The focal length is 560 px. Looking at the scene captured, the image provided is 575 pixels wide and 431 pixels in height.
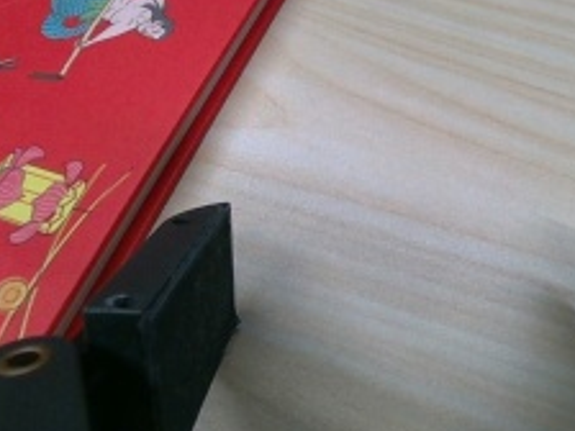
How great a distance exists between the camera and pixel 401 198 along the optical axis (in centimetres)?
11.7

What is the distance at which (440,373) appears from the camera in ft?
0.32

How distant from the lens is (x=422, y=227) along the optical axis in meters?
0.11

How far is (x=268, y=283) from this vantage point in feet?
0.36

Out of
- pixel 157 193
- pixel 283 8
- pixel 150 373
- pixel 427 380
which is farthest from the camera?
pixel 283 8

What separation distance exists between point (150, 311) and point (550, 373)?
0.07 metres

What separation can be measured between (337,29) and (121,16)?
0.172 ft

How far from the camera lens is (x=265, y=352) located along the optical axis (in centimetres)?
10.4

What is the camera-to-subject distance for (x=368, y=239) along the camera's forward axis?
0.11m

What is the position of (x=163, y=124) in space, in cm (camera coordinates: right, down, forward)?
(-2.5, -1.9, 11.9)

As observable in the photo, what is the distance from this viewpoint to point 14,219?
111mm

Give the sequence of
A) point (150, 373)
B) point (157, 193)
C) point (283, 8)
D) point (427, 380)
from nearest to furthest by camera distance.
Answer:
point (150, 373)
point (427, 380)
point (157, 193)
point (283, 8)

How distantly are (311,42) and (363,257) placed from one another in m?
0.06

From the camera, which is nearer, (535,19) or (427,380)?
(427,380)

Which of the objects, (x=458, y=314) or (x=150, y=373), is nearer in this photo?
(x=150, y=373)

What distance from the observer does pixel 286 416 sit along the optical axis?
0.322 feet

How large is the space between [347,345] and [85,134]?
0.07 m

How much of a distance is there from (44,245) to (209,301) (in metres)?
0.04

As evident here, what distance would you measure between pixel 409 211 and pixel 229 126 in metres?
0.05

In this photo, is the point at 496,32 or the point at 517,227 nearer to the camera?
the point at 517,227

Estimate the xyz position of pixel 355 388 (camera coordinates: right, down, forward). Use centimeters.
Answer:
(1.2, 3.1, 9.9)

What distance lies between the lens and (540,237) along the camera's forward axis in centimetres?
10.9

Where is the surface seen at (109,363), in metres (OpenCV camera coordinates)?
(-0.019, 0.016, 0.064)
